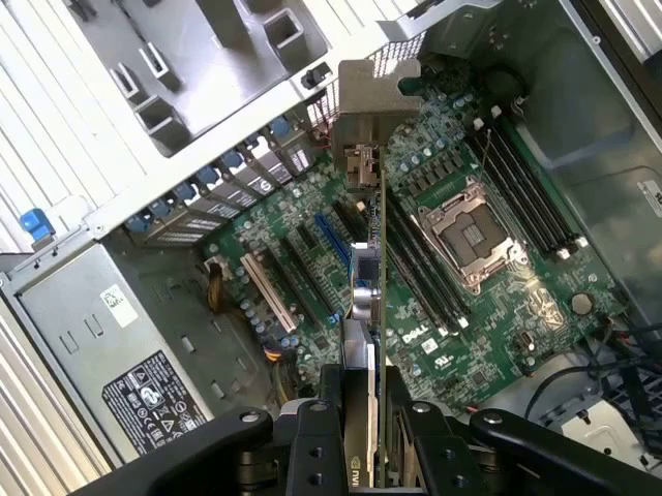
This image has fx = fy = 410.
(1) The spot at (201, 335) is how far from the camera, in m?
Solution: 0.31 m
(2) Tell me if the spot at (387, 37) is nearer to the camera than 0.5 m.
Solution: yes
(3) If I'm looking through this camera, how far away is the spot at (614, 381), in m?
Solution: 0.40 m
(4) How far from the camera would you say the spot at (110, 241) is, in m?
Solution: 0.27 m
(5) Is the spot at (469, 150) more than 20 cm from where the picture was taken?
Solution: yes
